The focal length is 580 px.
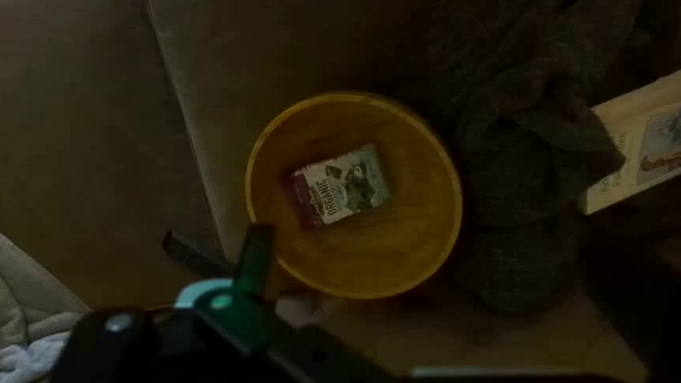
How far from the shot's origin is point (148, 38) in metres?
0.899

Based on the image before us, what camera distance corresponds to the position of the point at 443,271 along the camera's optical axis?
0.780 metres

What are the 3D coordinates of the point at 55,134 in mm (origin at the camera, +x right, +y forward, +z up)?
(-457, 909, 92)

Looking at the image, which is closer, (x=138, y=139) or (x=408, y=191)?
(x=408, y=191)

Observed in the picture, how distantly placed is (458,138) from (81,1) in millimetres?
633

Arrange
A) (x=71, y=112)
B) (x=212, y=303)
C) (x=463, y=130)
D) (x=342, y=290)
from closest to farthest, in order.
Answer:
(x=212, y=303)
(x=463, y=130)
(x=342, y=290)
(x=71, y=112)

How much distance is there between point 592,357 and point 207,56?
26.30 inches

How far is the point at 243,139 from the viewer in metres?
0.886

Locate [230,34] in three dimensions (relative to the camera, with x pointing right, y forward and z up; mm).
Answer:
(-164, 845, 234)

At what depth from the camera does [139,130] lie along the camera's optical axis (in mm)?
914

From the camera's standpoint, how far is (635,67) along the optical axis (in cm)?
71.5

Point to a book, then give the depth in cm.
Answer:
(668, 138), 70.0 cm

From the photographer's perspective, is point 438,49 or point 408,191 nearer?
point 438,49

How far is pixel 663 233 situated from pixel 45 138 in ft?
3.128

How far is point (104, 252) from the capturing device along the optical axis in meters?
0.945

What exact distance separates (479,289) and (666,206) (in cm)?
29.9

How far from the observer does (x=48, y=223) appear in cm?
93.2

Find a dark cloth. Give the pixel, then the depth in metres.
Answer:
[527, 154], 0.654 metres

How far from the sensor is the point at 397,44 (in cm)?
72.6
